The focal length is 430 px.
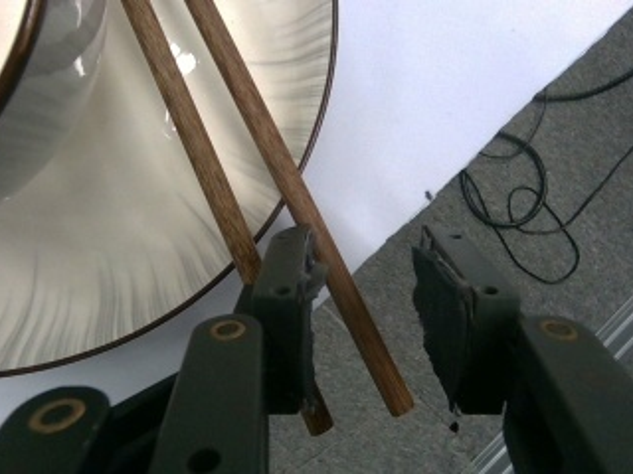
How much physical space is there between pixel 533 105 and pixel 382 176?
2.755 ft

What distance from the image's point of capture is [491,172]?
0.843 metres

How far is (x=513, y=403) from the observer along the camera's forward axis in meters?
0.073

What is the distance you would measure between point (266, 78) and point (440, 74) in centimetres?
6.3

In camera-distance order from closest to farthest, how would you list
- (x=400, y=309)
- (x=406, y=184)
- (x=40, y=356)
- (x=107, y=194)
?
(x=40, y=356) → (x=107, y=194) → (x=406, y=184) → (x=400, y=309)

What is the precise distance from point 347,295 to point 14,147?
0.070 m

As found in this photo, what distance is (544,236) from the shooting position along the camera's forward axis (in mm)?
874

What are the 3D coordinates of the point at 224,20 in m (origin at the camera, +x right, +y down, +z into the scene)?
(-0.027, -0.064, 0.127)

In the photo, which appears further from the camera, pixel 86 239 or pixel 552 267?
pixel 552 267

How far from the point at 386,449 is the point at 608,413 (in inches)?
36.52

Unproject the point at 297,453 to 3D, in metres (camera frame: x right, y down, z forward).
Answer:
(-0.036, 0.427, 0.847)

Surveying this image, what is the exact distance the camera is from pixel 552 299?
89.1 cm

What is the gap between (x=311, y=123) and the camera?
116mm

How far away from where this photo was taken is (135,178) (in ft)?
0.430

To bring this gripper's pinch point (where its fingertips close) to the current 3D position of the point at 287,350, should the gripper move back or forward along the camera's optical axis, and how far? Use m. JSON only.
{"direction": "back", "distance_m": 0.037}

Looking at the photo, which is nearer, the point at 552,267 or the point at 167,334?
the point at 167,334

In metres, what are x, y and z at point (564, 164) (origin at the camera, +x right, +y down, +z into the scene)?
(0.511, -0.149, 0.865)

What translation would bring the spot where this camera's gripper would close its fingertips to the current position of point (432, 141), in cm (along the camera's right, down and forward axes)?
(2.9, -4.0, 3.9)

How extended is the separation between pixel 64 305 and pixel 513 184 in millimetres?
877

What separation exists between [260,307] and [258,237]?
0.037 m

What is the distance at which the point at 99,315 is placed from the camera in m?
0.118

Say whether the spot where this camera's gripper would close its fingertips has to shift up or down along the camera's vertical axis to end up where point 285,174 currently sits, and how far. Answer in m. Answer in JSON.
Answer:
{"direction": "up", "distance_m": 0.023}

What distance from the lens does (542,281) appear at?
0.884 meters

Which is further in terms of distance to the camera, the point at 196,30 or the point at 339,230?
the point at 339,230

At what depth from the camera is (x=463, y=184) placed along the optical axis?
2.747ft

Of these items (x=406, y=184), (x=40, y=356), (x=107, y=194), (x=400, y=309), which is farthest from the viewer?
(x=400, y=309)

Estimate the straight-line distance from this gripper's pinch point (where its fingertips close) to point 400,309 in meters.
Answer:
0.764
